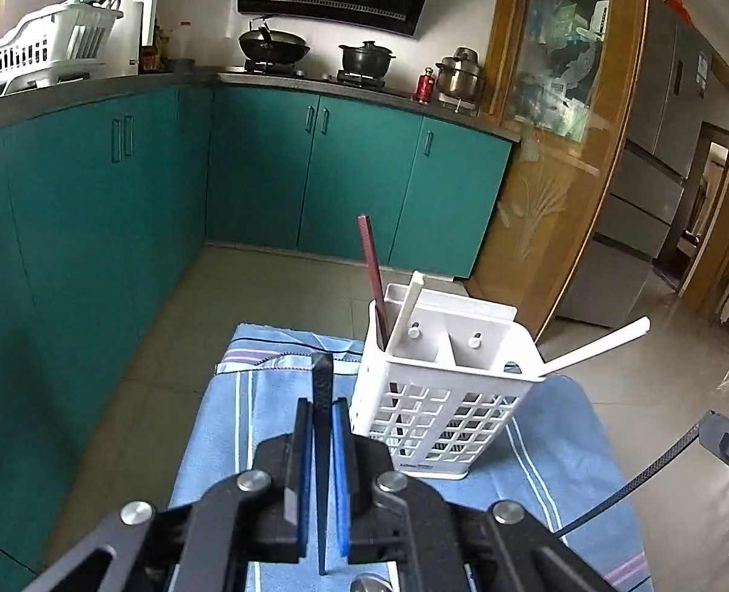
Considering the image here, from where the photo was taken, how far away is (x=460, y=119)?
1405 millimetres

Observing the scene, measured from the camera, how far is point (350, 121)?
1.381m

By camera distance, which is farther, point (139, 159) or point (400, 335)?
point (139, 159)

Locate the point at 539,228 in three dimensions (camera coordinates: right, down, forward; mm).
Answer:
(675, -262, 1311)

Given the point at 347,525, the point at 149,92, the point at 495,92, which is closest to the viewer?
the point at 347,525

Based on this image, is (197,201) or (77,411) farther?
(197,201)

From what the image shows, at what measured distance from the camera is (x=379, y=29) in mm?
1566

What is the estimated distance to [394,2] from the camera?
140.1 cm

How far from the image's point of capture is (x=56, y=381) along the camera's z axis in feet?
1.744

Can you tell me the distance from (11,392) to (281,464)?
24.88 inches

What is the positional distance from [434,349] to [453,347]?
0.057 ft

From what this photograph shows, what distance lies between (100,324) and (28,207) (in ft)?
1.288

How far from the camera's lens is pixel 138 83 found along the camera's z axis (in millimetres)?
660

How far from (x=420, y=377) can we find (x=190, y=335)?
1.038m

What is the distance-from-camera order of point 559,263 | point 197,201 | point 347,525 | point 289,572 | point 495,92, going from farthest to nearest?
1. point 495,92
2. point 197,201
3. point 559,263
4. point 289,572
5. point 347,525

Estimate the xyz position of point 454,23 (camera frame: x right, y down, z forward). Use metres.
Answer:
(0.527, -1.455, 1.579)

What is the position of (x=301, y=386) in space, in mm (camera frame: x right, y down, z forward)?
(-69, 101, 405)

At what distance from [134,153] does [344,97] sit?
2.833ft

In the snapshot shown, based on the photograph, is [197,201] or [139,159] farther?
[197,201]

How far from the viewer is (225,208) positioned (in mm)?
1520

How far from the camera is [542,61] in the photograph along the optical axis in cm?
127.0

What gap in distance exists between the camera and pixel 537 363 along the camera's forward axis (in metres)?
0.282

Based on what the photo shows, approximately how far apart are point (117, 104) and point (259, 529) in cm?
87.3
